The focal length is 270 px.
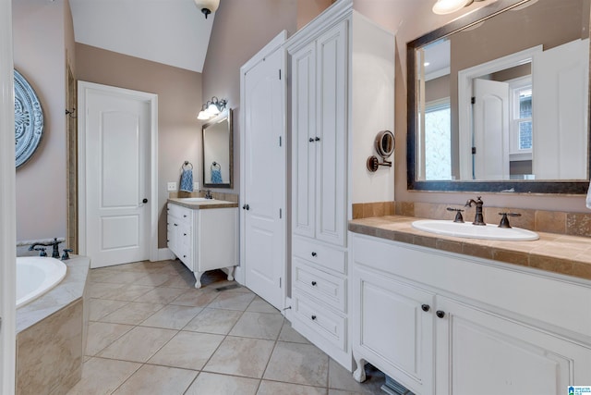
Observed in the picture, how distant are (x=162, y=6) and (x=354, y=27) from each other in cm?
307

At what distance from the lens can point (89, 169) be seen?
3416mm

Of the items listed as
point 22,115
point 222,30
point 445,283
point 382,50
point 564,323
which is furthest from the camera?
point 222,30

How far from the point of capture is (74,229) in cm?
320

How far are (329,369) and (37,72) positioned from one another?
3.05 m

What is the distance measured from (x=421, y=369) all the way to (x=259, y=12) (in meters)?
3.05

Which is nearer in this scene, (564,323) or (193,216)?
(564,323)

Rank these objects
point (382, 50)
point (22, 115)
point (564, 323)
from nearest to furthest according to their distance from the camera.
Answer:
1. point (564, 323)
2. point (382, 50)
3. point (22, 115)

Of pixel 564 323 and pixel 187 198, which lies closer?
pixel 564 323

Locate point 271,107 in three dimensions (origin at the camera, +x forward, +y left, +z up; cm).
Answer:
(242, 22, 79)

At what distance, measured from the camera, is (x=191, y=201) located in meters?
3.34

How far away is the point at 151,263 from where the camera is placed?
372 centimetres

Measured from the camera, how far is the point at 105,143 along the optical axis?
11.6 ft

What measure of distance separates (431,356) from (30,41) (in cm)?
339

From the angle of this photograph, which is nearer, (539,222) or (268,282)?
(539,222)

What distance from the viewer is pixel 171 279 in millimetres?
3088

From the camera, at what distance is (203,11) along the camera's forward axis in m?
2.85

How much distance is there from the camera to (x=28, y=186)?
2.14 meters

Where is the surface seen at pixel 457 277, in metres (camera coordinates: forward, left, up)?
(1.05, -0.62, -0.30)

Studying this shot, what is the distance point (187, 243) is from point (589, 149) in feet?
10.2

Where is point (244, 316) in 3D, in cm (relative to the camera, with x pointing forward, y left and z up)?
(224, 42, -98)

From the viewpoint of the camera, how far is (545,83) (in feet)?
4.14

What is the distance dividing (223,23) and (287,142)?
89.1 inches
